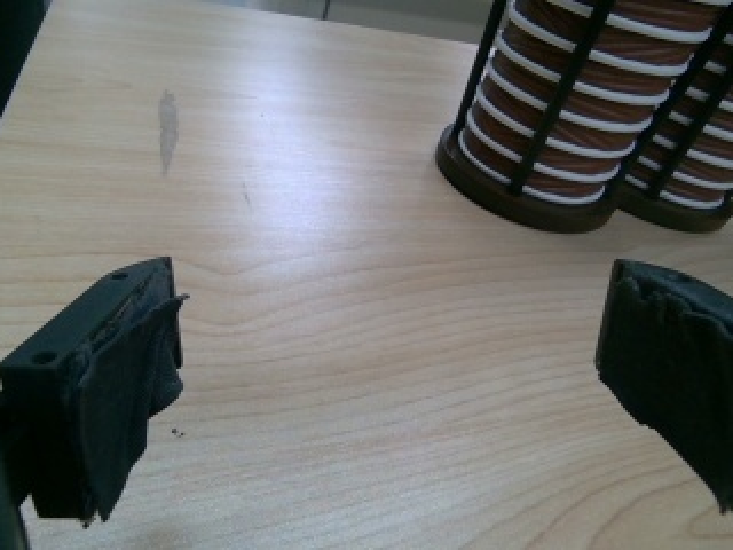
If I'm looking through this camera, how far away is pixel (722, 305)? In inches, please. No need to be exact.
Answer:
3 in
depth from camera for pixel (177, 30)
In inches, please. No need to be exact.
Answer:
14 in
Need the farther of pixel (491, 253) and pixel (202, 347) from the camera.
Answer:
pixel (491, 253)
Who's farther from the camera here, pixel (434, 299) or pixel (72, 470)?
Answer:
pixel (434, 299)
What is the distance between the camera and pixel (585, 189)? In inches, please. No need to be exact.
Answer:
10 in
